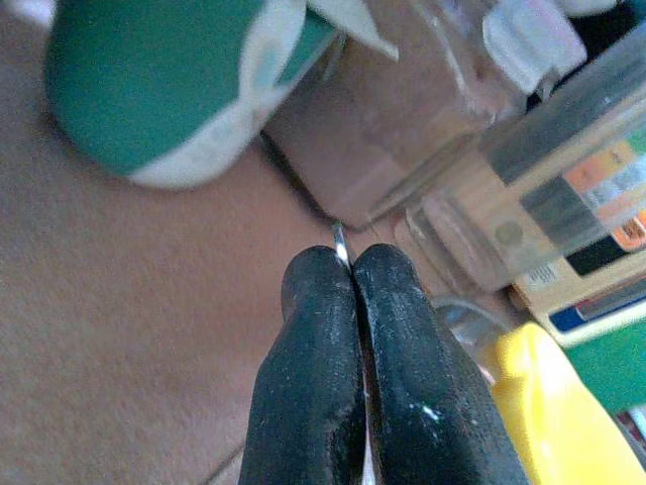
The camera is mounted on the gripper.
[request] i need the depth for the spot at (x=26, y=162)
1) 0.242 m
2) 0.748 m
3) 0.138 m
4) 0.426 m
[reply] 3
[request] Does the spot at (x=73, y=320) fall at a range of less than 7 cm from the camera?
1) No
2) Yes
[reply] 1
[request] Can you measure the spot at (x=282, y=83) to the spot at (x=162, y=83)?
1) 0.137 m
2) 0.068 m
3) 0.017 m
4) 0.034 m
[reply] 4
